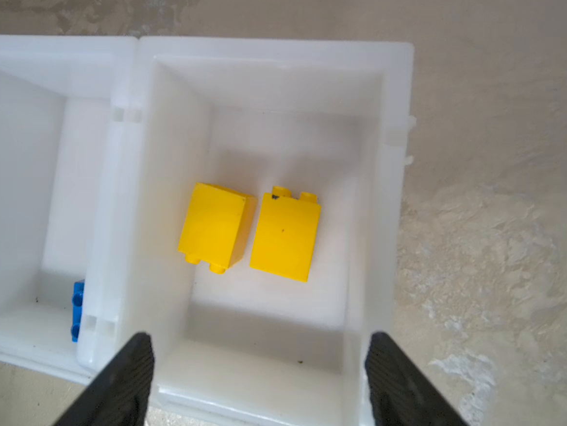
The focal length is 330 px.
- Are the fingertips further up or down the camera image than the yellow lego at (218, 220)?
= Down.
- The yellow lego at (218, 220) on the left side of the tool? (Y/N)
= Y.
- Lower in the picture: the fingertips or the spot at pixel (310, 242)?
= The fingertips.
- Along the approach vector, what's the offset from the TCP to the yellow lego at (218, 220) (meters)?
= 0.090
